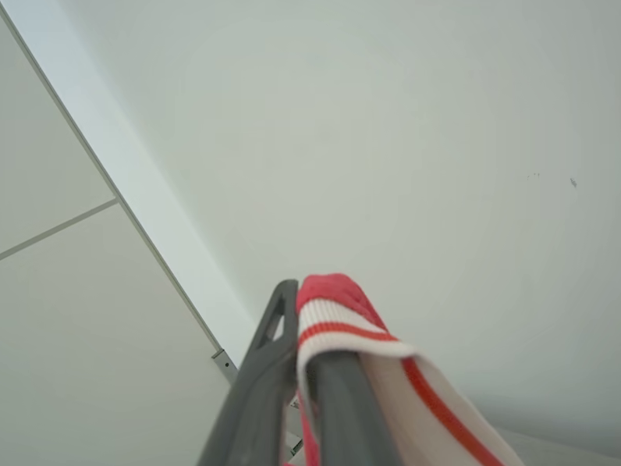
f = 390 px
| distance from camera to the surface at (572, 350) | 441 mm |
| the surface at (97, 109) range from camera | 845 mm |
| sensor-to-surface at (491, 119) distance | 404 mm |
| depth at the surface at (530, 33) | 345 mm |
| depth at the surface at (47, 1) | 781 mm |
| camera-to-surface at (409, 306) distance | 608 mm |
| the surface at (68, 137) depth estimate | 865 mm |
| the surface at (491, 119) to the surface at (97, 109) straight line | 787 mm |
